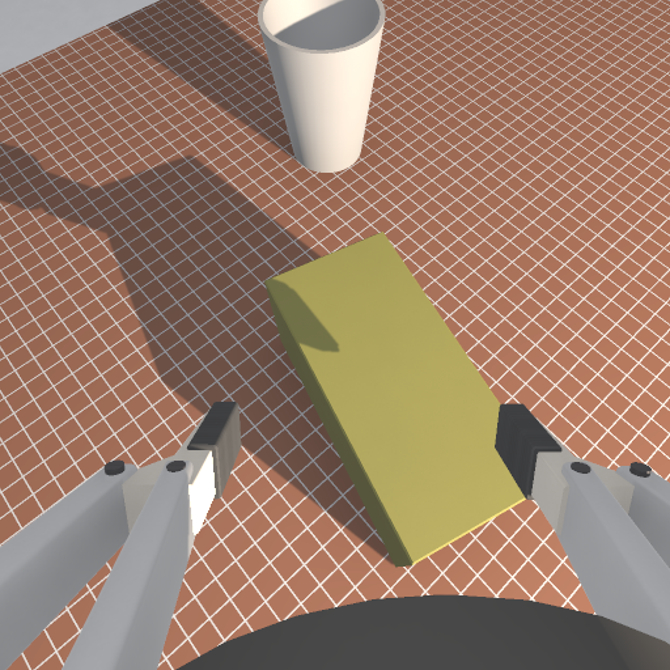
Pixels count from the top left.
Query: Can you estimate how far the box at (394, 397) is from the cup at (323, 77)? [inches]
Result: Approximately 7.5 inches.
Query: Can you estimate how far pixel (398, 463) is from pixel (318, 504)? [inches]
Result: Approximately 3.0 inches.
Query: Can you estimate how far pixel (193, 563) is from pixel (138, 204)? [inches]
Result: Approximately 9.4 inches.
